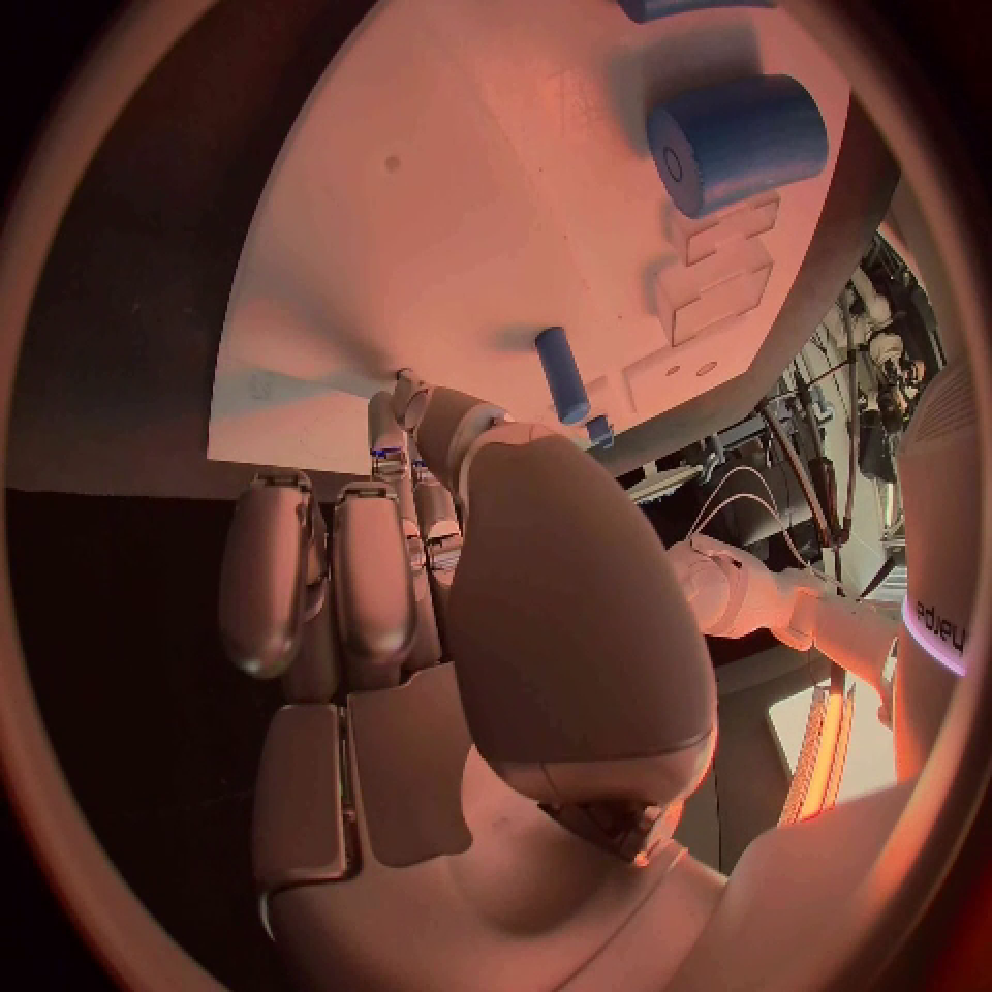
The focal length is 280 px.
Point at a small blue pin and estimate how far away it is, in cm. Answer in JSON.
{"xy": [563, 377], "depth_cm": 12.1}
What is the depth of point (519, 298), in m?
0.115
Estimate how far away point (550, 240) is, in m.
0.091
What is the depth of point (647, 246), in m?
0.097
